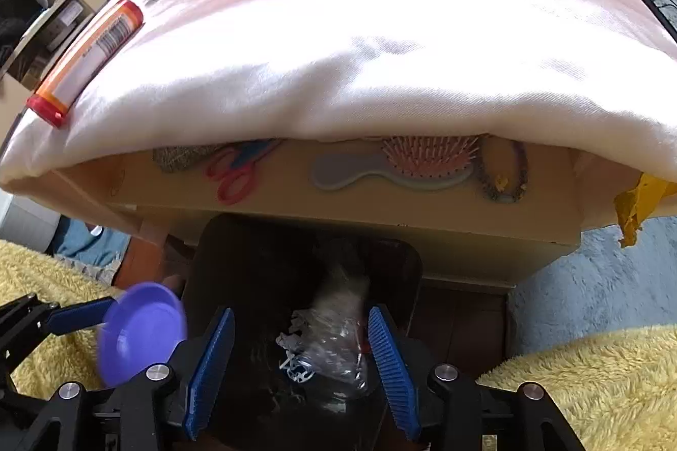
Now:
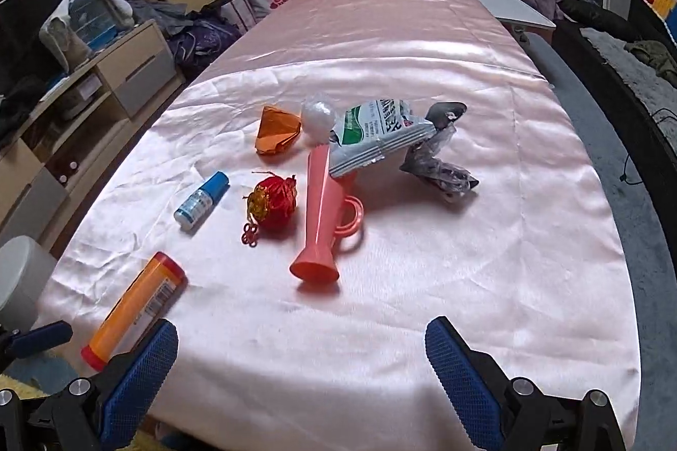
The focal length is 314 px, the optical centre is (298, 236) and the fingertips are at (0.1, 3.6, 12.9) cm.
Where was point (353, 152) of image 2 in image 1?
out of view
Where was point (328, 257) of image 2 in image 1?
out of view
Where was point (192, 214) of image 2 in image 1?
out of view
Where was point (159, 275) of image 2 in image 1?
[116, 13]
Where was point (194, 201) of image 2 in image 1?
out of view
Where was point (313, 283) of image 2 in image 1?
out of view
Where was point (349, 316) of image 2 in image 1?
out of view
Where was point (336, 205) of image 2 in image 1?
out of view
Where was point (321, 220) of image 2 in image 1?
out of view
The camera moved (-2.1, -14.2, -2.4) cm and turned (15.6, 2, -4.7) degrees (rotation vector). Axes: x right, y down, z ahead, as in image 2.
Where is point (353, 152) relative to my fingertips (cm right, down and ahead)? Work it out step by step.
Match in image 1: out of view, so can't triangulate
Estimated depth: about 18.6 cm
Right of the camera: about 3.4 cm
Down from the camera: about -5.2 cm
Offset = (right, down, depth) - fingertips = (3.4, -5.2, 18.6) - (0.1, 3.6, 12.9) = (3.3, -8.8, 5.7) cm
Is that point where the fingertips would close? no
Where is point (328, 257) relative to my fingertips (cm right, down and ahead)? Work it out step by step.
Match in image 1: out of view, so can't triangulate
Estimated depth: about 17.4 cm
Right of the camera = (x - centre x) * depth / focal length = (328 - 298) * 17.4 / 314 = 1.7 cm
Down from the camera = (y - centre y) * depth / focal length = (257 - 236) * 17.4 / 314 = 1.2 cm
Offset = (right, down, depth) - fingertips = (1.7, 1.2, 17.4) - (0.1, 3.6, 12.9) = (1.6, -2.4, 4.5) cm
Is that point where the fingertips would close? no
